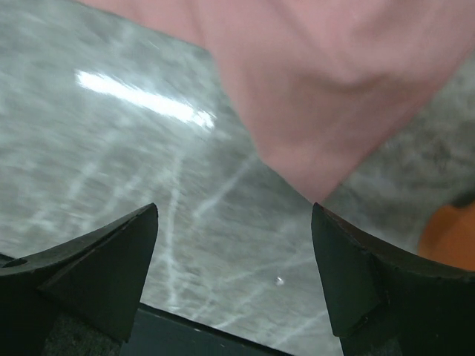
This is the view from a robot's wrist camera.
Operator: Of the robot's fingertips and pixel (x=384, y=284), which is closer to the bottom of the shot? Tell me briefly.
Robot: Pixel (x=384, y=284) is closer to the bottom edge than the robot's fingertips.
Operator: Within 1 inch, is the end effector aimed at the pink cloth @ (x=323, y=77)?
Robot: No
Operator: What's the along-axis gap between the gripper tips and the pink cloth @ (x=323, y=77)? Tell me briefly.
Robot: 2.7 inches more.
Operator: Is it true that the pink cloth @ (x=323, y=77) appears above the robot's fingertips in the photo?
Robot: Yes.
